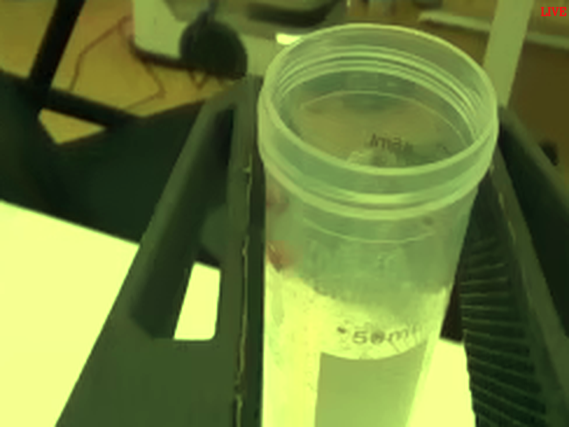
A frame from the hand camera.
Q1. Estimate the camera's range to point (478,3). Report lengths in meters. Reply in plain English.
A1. The distance from the camera to point (478,3) is 2.70 m.

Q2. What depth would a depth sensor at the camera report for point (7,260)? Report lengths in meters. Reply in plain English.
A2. Point (7,260) lies at roughly 0.44 m from the camera.

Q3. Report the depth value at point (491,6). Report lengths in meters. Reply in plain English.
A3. Relative to the camera, point (491,6) sits at a depth of 2.69 m.

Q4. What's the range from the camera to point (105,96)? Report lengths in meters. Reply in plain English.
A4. The z-distance from the camera to point (105,96) is 1.97 m.

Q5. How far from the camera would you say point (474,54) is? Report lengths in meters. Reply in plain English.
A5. The depth of point (474,54) is 2.32 m.

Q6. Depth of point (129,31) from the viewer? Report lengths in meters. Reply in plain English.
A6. Point (129,31) is at a depth of 2.28 m.

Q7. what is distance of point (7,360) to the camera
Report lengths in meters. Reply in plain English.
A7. Point (7,360) is at a depth of 0.38 m.

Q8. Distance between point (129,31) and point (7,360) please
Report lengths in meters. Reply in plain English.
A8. The direct distance between point (129,31) and point (7,360) works out to 2.03 m.

